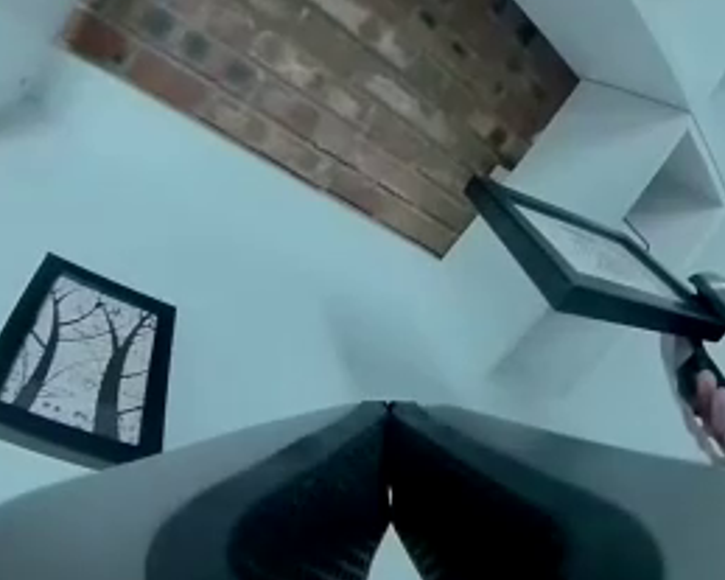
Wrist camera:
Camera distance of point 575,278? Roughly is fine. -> 7 inches
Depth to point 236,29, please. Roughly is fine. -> 21 inches
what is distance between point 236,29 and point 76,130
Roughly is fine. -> 10 inches
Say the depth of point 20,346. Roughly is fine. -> 9 inches
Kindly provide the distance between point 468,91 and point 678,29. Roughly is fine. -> 15 inches
